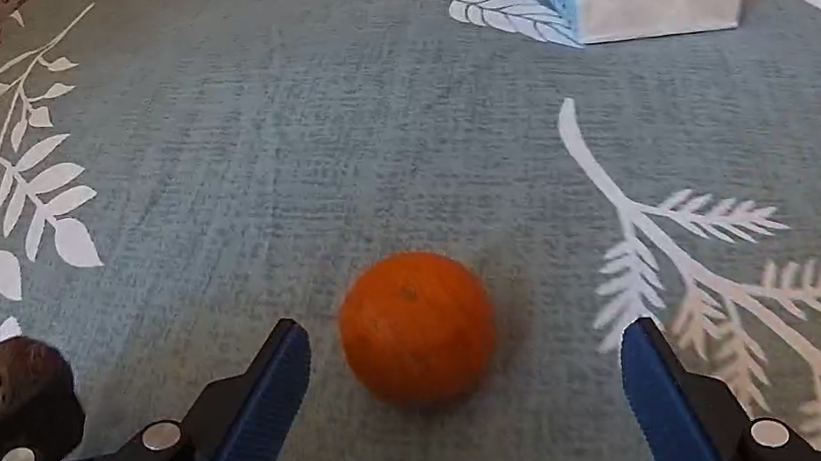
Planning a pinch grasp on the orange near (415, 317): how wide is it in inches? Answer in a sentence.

I'd say 1.5 inches.

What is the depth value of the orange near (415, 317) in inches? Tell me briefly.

Depth: 4.8 inches.

